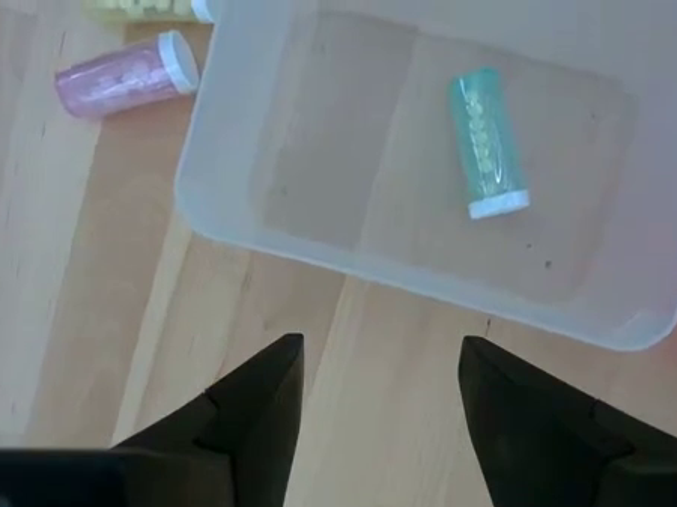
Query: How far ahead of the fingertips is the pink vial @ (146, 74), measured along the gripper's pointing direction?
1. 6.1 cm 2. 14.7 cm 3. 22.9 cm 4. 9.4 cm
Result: 2. 14.7 cm
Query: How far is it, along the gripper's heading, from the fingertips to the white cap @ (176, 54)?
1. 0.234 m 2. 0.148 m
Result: 2. 0.148 m
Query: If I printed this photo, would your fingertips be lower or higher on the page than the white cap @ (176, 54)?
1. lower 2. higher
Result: 1. lower
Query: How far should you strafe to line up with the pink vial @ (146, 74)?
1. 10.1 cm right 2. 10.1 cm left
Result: 2. 10.1 cm left
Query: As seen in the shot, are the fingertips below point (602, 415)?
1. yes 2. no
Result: 2. no
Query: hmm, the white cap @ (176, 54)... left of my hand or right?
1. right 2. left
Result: 2. left
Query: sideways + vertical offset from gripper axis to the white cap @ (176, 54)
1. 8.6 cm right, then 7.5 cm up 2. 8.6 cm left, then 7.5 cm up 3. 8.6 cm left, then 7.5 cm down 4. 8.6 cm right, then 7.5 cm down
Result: 2. 8.6 cm left, then 7.5 cm up
